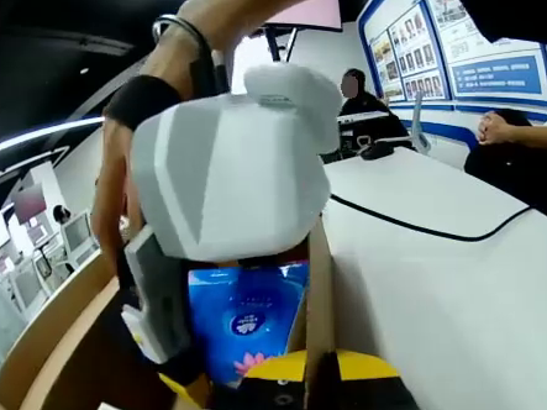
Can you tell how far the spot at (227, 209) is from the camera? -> approximately 0.087 meters
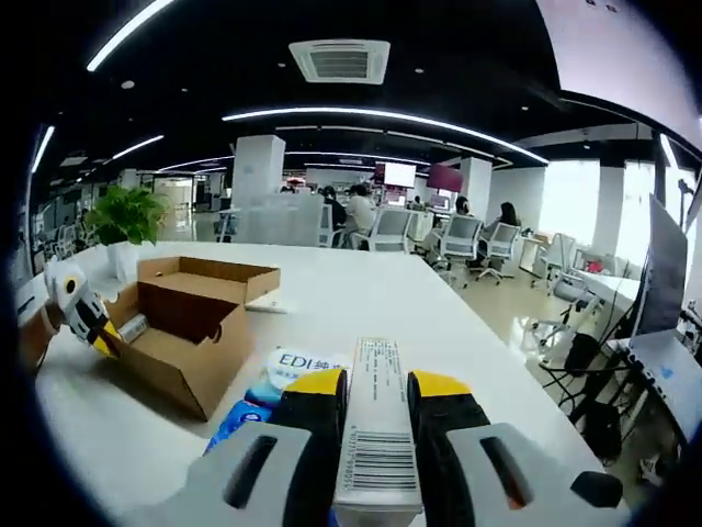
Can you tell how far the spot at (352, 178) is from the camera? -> approximately 4.934 meters
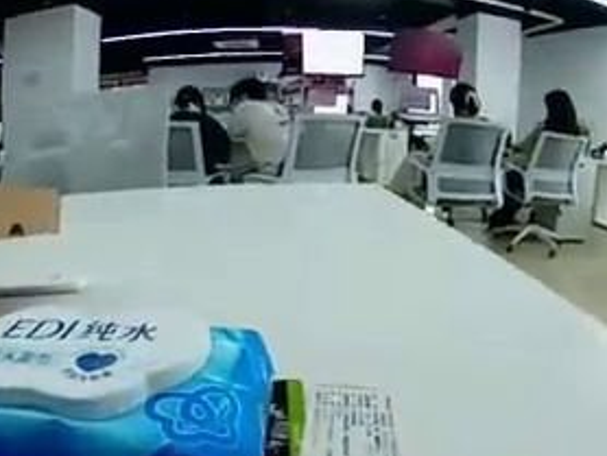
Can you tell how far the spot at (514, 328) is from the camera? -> approximately 0.322 meters
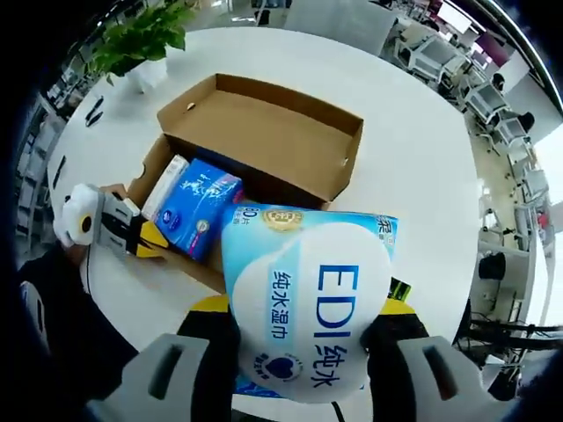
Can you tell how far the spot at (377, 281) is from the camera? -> approximately 0.073 meters
